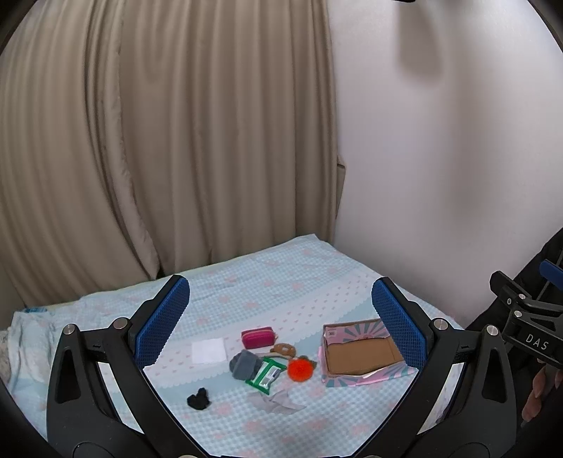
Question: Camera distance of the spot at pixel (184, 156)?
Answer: Approx. 832 mm.

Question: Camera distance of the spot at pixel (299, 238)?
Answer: Approx. 1180 mm.

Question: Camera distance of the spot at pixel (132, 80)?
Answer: Approx. 641 mm.

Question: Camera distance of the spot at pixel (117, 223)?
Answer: Approx. 754 mm.

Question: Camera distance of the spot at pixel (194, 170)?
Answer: Approx. 912 mm.

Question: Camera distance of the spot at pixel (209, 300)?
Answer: Approx. 814 mm.

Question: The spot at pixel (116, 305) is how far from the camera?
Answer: Approx. 700 mm.

